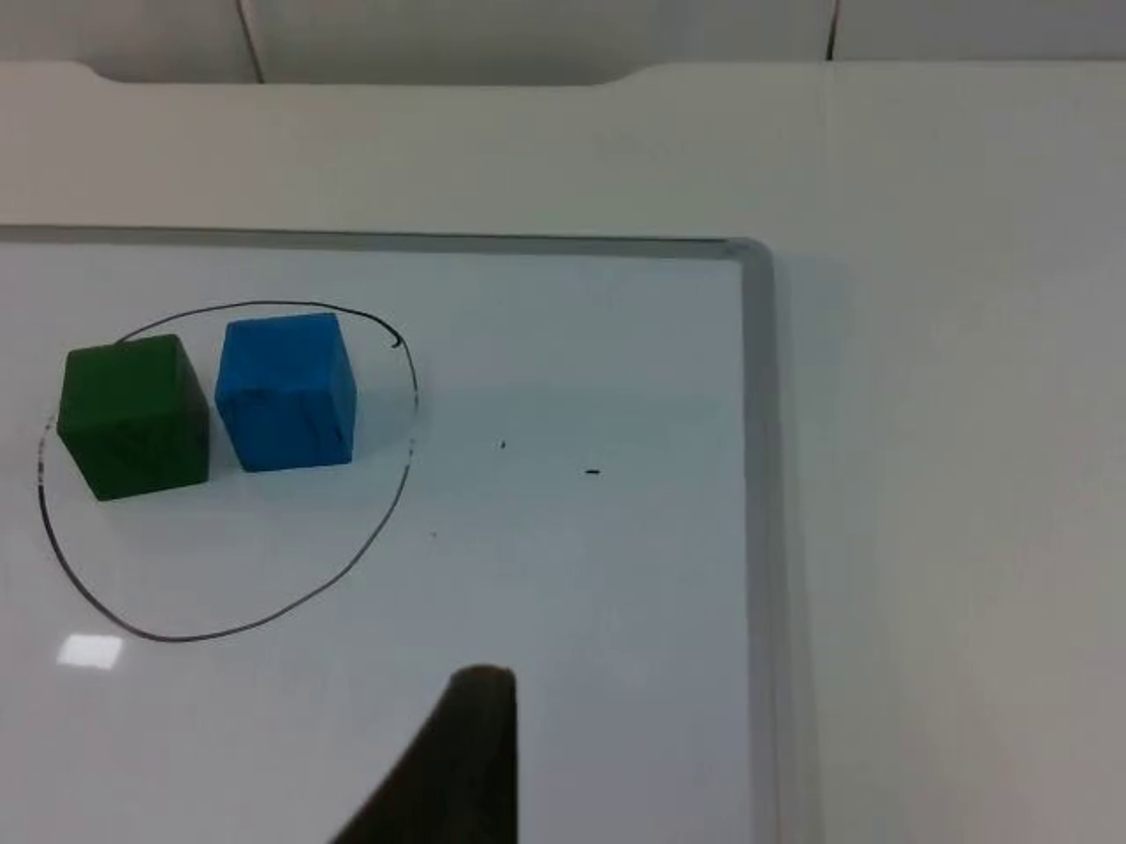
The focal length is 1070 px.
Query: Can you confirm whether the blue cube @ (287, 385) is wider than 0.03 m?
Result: Yep.
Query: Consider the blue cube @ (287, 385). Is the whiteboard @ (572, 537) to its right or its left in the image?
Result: Right.
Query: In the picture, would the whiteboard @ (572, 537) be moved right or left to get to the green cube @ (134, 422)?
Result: Left.
